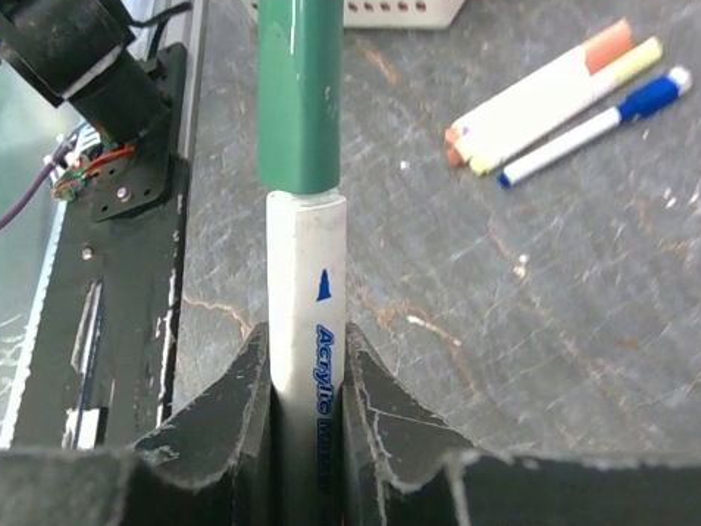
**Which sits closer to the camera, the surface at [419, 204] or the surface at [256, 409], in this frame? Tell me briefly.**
The surface at [256, 409], by the look of it.

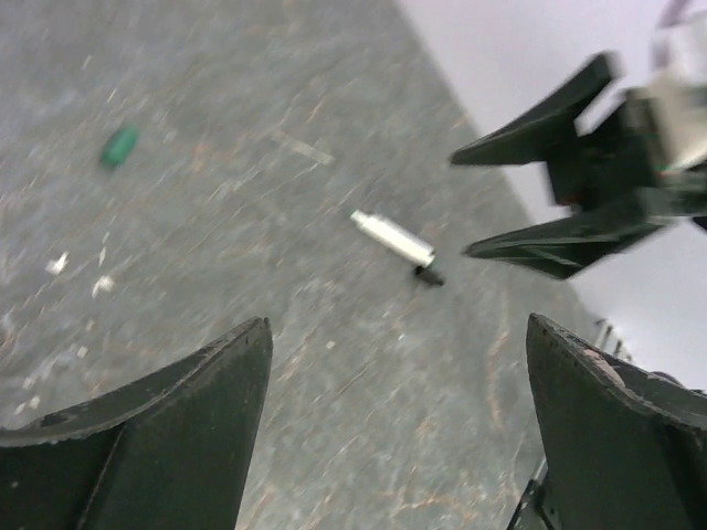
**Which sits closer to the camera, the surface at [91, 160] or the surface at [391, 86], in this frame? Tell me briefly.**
The surface at [91, 160], by the look of it.

